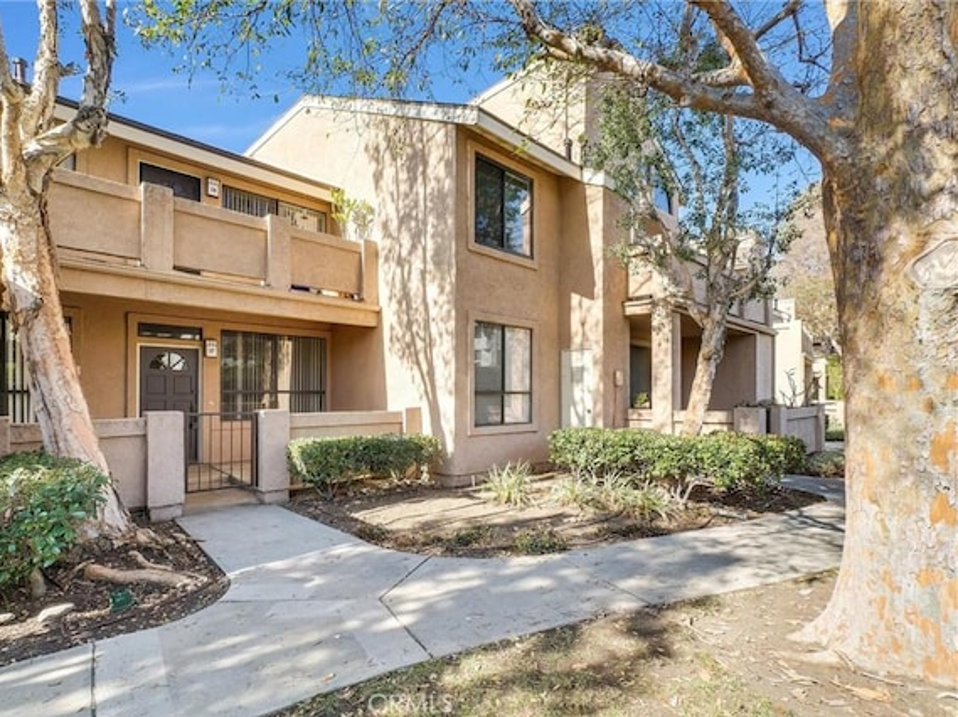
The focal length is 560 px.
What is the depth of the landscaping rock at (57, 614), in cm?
439.3
